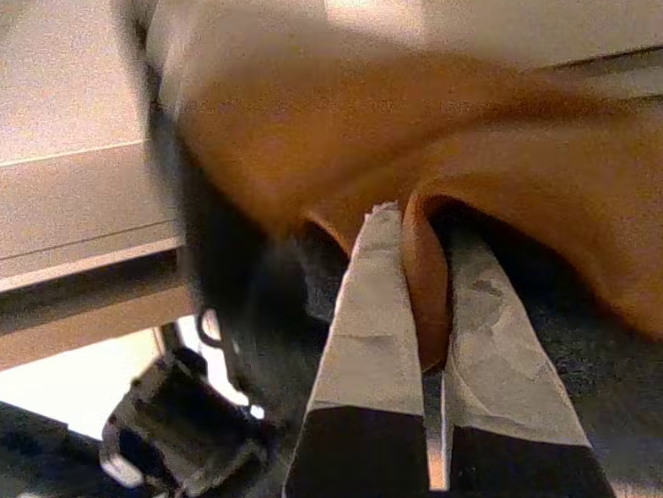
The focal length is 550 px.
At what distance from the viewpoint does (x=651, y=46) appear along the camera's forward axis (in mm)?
296

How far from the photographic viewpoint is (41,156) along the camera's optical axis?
20.52 inches

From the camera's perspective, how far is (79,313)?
65.3cm

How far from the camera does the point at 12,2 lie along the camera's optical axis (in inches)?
19.45

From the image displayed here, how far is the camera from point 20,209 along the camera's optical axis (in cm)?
51.1

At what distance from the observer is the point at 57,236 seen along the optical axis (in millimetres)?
519

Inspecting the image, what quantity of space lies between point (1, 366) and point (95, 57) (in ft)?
1.141

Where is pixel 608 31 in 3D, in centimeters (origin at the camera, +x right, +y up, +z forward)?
(16.3, 12.8, 31.1)

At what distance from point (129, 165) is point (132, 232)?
0.213ft

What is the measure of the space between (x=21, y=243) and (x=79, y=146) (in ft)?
0.351

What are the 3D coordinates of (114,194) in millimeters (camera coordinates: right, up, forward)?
(-206, 52, 536)

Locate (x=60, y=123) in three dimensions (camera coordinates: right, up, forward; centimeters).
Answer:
(-25.5, 11.9, 53.4)

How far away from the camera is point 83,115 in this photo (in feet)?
1.768

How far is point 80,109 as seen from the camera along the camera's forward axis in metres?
0.537

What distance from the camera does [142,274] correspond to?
0.718 metres
